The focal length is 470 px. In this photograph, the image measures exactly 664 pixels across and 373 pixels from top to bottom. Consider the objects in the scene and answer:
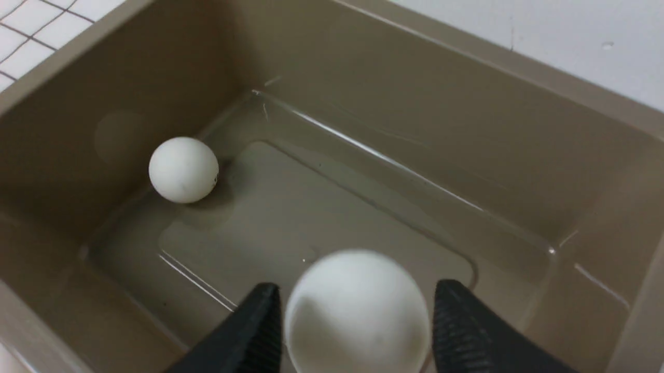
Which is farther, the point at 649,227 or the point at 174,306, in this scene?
the point at 174,306

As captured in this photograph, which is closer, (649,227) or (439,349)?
(439,349)

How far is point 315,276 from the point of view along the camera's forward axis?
119 mm

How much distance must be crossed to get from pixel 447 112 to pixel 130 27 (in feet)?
0.617

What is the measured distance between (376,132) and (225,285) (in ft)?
0.447

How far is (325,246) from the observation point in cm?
28.6

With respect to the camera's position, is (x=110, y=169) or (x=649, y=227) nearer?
(x=649, y=227)

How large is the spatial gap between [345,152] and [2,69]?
30.5 cm

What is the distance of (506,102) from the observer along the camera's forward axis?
0.237m

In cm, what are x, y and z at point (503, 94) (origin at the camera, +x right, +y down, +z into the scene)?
(8.0, -5.0, 23.4)

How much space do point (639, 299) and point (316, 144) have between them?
215mm

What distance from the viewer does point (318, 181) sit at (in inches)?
12.27

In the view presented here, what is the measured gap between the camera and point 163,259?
0.943 ft

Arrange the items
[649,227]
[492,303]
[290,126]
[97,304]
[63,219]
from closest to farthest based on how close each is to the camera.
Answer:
[649,227] → [97,304] → [492,303] → [63,219] → [290,126]

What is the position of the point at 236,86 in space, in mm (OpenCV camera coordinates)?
(-78, -81, 350)

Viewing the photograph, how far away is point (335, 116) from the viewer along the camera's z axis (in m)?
0.326

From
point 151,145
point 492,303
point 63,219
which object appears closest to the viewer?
point 492,303

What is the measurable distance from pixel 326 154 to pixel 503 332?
0.244 meters

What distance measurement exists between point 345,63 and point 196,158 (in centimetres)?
10.6

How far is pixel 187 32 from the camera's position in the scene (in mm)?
302

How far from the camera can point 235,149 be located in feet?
1.084

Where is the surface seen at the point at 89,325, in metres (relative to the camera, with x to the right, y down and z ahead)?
(-0.108, 0.056, 0.203)

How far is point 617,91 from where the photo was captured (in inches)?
8.56
